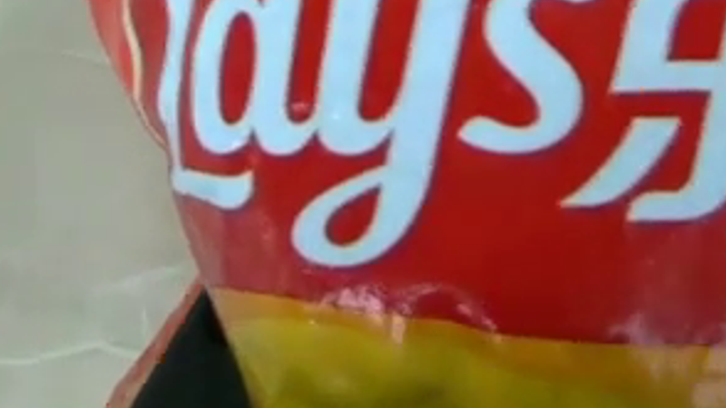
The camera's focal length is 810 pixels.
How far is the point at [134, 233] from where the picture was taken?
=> That's 7.4 inches.
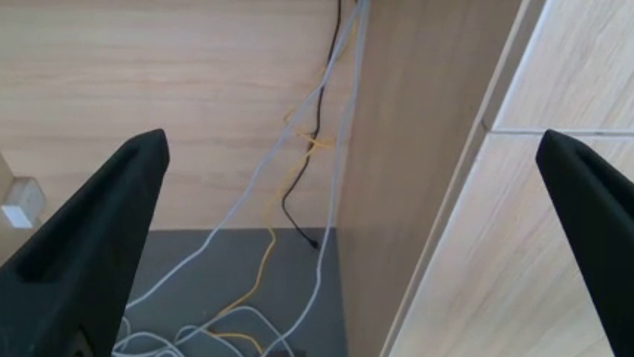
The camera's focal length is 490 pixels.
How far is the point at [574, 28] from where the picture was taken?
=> That's 13.0 inches.
